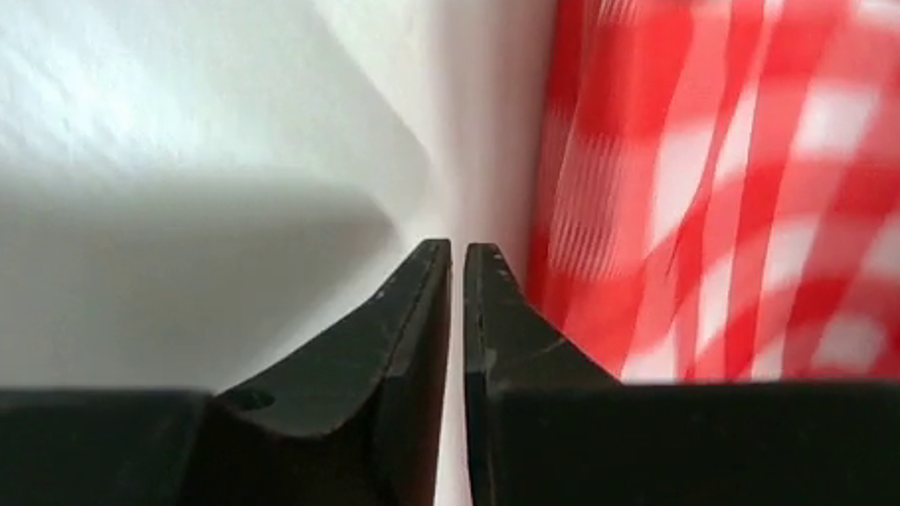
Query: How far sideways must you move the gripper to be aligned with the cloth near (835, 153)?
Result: My estimate is 108 millimetres to the right.
